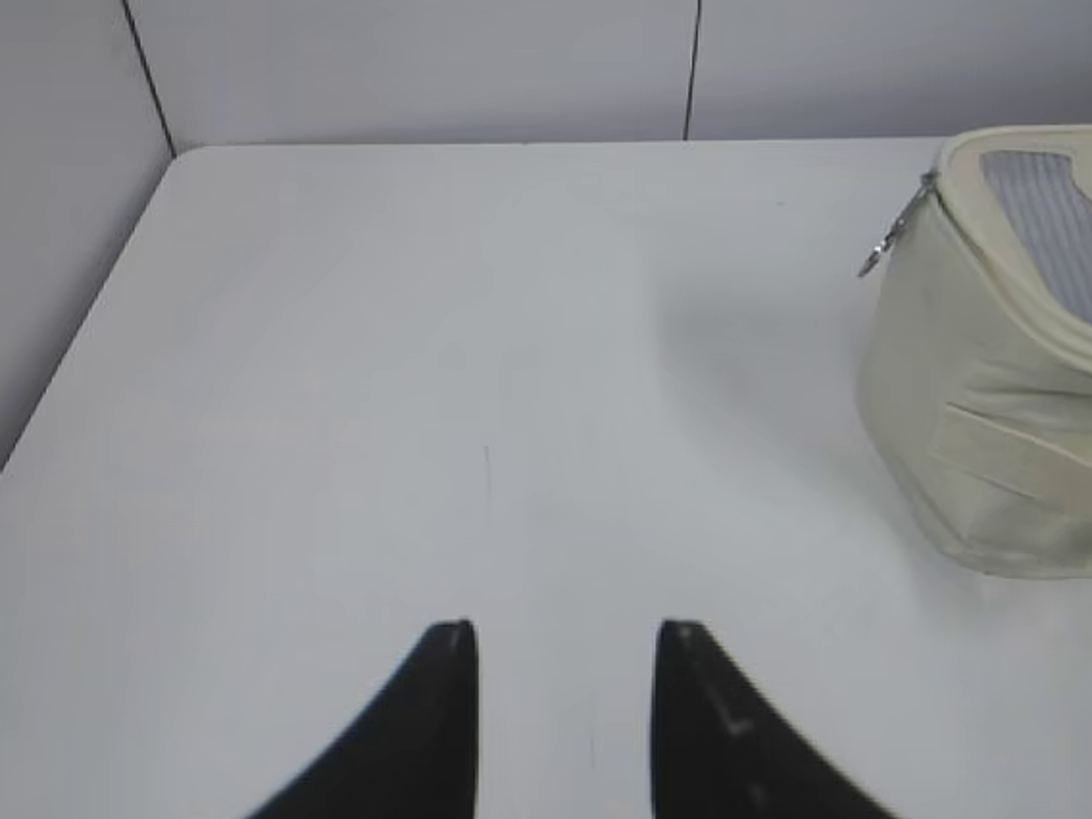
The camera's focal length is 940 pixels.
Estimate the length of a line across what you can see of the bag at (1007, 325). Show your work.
Physical size: about 19.8 cm
Edges: (1007, 129), (1007, 575)
Size in the image = 575 - 129 = 446 px
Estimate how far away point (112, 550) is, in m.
0.446
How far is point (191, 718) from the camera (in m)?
0.386
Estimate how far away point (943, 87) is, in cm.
72.1
